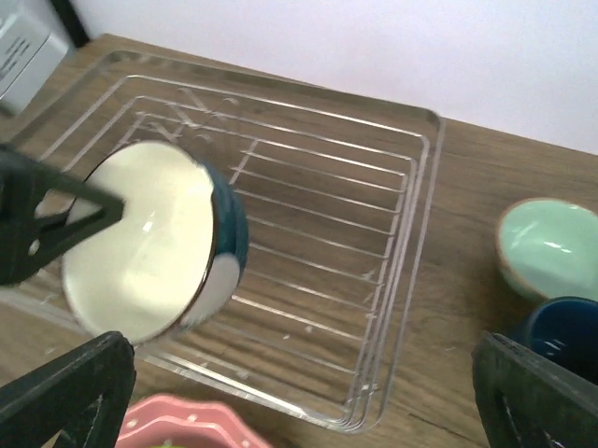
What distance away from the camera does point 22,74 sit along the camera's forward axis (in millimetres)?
160

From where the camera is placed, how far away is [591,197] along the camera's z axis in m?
0.44

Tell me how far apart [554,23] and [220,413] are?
0.50 m

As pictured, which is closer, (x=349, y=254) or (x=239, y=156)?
(x=349, y=254)

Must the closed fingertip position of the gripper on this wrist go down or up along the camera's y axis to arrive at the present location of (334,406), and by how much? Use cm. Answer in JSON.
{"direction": "down", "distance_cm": 12.6}

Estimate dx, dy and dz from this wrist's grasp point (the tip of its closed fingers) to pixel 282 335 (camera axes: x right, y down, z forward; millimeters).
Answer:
(-16, 74, 260)

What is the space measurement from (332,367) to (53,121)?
0.53 metres

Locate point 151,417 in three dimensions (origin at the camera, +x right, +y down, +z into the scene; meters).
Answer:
(-0.111, 0.149, 0.277)

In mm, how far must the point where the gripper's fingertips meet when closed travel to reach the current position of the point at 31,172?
147

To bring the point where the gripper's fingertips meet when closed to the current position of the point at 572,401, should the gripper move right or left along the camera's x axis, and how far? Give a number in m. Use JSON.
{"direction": "right", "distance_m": 0.045}

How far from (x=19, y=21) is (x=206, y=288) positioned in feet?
0.46

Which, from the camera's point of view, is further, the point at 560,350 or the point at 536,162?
the point at 536,162

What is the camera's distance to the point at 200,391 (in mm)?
328

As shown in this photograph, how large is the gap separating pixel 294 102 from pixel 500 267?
0.37 meters

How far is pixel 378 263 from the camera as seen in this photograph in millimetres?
397

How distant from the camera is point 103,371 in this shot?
0.08m

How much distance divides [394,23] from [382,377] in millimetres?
414

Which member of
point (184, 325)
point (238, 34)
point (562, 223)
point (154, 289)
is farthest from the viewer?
point (238, 34)

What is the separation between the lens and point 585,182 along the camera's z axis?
454mm

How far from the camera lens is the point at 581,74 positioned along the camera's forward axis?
0.41m

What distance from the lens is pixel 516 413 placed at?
0.257 ft

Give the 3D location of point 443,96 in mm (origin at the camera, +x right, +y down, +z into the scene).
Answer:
(204, -178, 505)

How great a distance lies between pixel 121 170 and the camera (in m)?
0.22

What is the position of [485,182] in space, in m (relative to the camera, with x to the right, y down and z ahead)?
(0.238, -0.053, 0.458)

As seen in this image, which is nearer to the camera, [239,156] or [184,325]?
[184,325]

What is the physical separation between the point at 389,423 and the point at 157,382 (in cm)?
21.0

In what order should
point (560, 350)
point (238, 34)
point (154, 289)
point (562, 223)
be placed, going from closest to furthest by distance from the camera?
point (154, 289) < point (560, 350) < point (562, 223) < point (238, 34)
